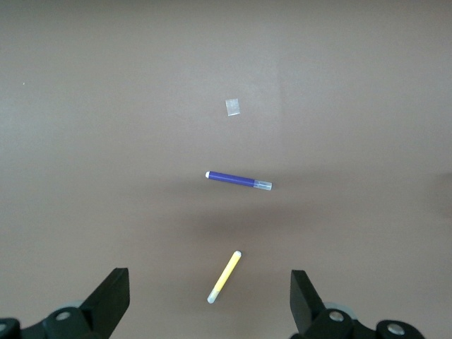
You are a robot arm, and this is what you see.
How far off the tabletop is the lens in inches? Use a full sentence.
The camera is 21.3 inches above the tabletop.
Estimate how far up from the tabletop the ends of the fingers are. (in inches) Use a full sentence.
The tool tip's height over the tabletop is 15.4 inches.
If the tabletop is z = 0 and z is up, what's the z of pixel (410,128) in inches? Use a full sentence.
Measured up from the tabletop, pixel (410,128) is at 0.0 inches.
